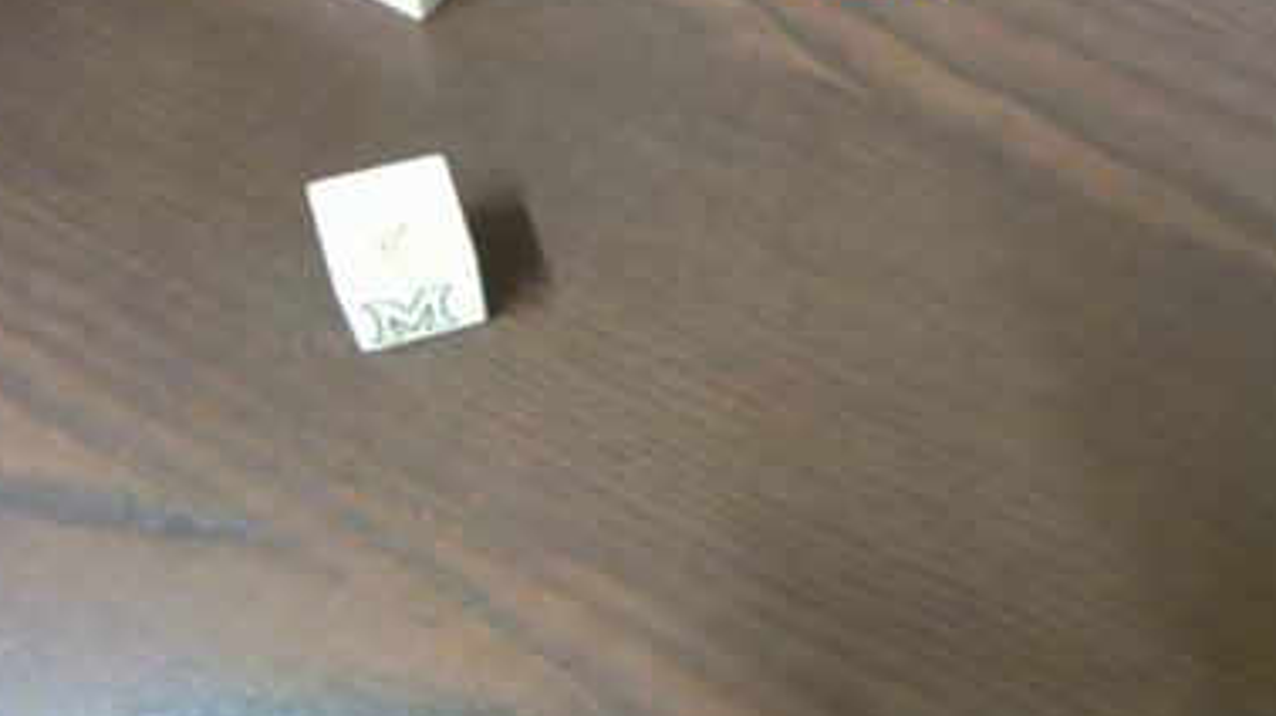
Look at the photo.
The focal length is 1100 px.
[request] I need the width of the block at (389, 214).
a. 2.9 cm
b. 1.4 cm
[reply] a
